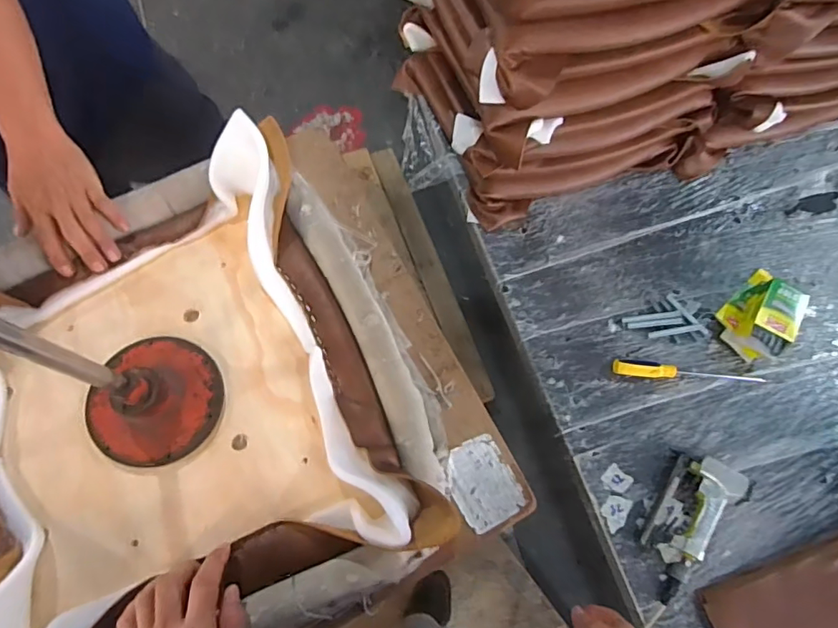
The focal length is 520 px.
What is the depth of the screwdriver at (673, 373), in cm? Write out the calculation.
Edges: (610, 367), (765, 381)
Real span parallel to the image plane ≈ 29.1 cm
Span in the image = √((765 − 610)² + (381 − 367)²) = 156 px
Depth = focal length × real span / span in the image = 520 × 29.1 / 156 = 97.0 cm
